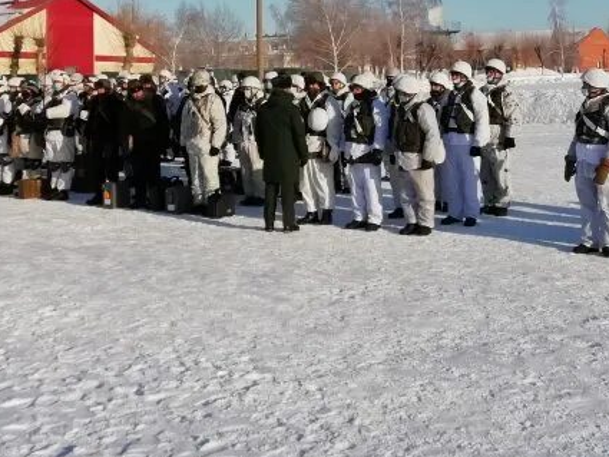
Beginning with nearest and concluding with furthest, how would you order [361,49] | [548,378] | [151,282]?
[548,378], [151,282], [361,49]

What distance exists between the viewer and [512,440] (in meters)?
5.32

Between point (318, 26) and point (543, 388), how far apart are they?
6758cm

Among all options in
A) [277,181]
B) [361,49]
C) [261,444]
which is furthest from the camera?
[361,49]

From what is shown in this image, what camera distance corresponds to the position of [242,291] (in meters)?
8.94

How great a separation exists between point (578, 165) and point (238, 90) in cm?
612

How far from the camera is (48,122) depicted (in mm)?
15611

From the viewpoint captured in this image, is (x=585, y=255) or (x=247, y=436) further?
(x=585, y=255)

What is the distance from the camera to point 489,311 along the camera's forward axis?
26.5 feet

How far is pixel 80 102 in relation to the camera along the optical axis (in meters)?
15.9

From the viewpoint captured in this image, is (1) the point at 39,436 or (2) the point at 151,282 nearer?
(1) the point at 39,436

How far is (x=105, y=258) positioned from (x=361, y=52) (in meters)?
66.3

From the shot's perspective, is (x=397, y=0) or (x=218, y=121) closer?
(x=218, y=121)

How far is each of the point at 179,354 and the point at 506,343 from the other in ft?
7.39

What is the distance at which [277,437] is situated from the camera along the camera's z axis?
5407 mm

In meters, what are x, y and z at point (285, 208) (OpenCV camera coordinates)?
(-0.23, -0.25, 12.34)

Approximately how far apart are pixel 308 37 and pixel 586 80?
2475 inches

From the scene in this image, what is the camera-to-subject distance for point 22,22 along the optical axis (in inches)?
2482

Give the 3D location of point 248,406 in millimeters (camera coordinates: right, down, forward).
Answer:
(-317, 1002, 5907)

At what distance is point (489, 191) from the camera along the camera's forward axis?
13.7m

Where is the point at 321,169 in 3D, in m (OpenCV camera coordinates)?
(0.22, -0.77, 13.08)

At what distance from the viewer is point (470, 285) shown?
29.7 feet

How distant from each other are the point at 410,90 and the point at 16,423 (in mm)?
7342
